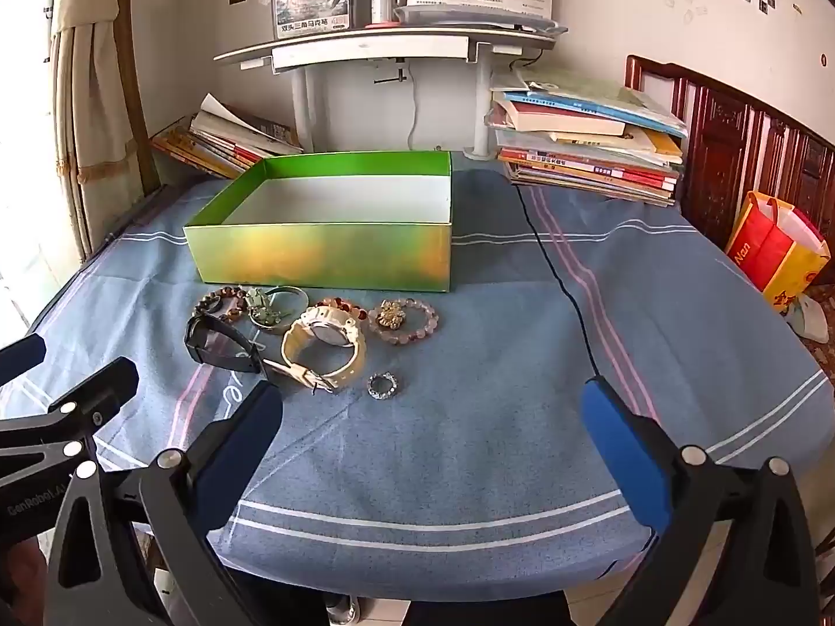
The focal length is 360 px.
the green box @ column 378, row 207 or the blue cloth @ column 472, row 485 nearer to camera the blue cloth
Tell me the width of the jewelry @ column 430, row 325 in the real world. ~5.9 centimeters
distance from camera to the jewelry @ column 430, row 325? ~30.2 centimeters
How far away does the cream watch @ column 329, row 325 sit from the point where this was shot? ~25.9 centimeters
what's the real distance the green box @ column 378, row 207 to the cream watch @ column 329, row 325 ~24.9 centimeters
